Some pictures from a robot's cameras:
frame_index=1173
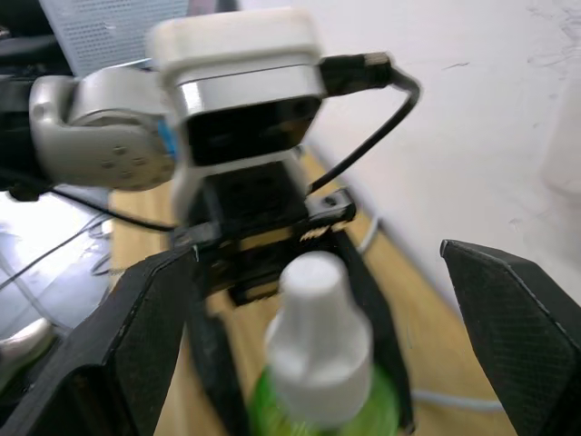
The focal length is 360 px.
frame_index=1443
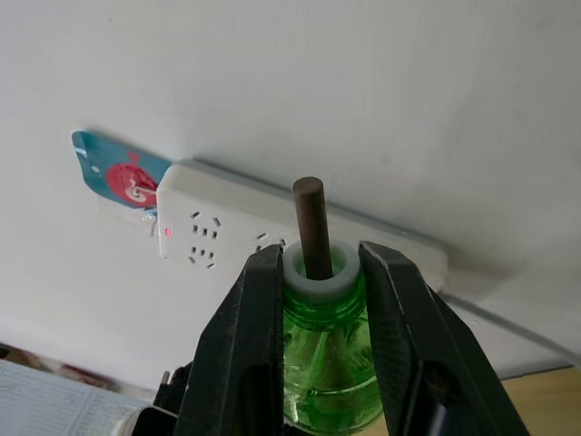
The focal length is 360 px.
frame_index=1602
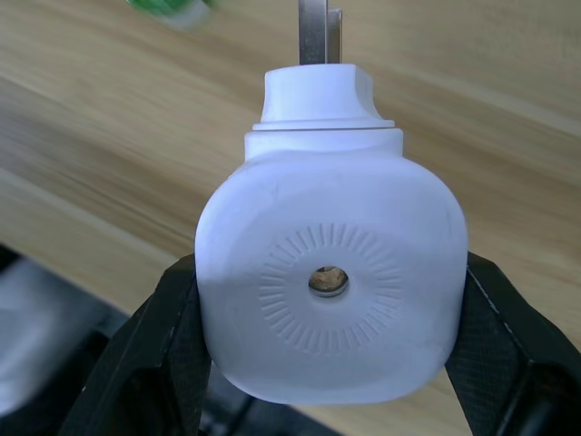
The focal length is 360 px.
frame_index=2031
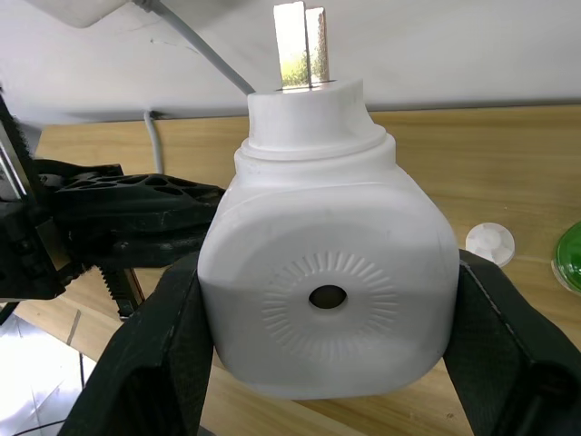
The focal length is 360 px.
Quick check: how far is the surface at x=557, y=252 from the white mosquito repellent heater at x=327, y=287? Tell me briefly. Approximately 0.258 m.
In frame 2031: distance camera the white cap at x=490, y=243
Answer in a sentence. The white cap at x=490, y=243 sits about 0.274 m away.
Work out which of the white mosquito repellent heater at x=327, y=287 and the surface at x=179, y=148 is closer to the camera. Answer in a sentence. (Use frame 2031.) That would be the white mosquito repellent heater at x=327, y=287.
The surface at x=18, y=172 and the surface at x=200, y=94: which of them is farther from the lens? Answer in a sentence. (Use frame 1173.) I'd go with the surface at x=18, y=172.
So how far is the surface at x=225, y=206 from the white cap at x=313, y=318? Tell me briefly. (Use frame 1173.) About 0.067 m.
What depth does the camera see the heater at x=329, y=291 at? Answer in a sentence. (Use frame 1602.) The depth is 0.078 m.
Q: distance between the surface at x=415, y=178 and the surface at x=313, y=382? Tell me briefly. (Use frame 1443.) Just about 0.119 m.
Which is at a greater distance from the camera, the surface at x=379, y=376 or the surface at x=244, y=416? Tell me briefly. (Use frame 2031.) Looks like the surface at x=244, y=416.
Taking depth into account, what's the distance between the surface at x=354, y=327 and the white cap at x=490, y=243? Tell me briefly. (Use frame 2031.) About 0.241 m.
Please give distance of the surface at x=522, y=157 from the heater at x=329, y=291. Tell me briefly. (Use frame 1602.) Close to 0.163 m.
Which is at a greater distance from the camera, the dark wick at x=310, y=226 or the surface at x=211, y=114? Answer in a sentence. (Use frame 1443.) I'd go with the surface at x=211, y=114.
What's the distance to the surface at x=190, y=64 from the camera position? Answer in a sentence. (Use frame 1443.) The depth is 0.164 m.
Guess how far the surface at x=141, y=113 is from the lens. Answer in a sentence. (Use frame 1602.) The camera is 0.212 m from the surface at x=141, y=113.
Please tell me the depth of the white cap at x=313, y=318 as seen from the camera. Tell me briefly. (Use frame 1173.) Depth: 0.088 m.
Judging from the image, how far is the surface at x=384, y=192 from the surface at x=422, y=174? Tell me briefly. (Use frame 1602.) About 0.009 m.
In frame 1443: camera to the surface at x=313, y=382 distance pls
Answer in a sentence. The depth is 0.097 m.
